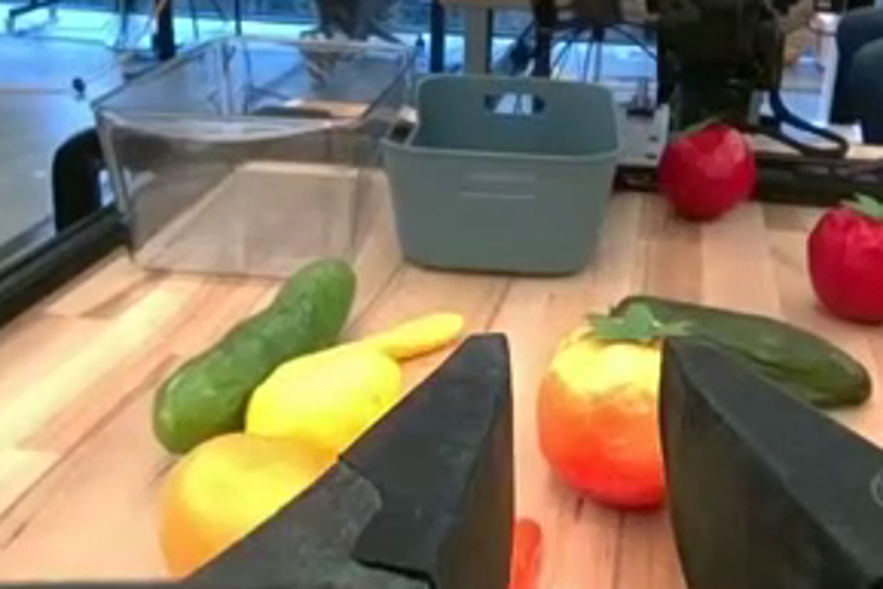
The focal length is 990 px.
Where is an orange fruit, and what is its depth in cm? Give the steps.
Position in the image: (245, 474)
Endpoints: (160, 535), (290, 440)
Size in the image = sqrt((290 - 160)**2 + (535 - 440)**2) = 161 px
Physical size ~ 5.1 cm
Depth = focal length * physical size / size in the image = 990 * 5.1 / 161 = 31.4 cm
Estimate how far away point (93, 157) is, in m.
0.690
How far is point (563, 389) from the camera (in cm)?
37.6
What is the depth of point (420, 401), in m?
0.087
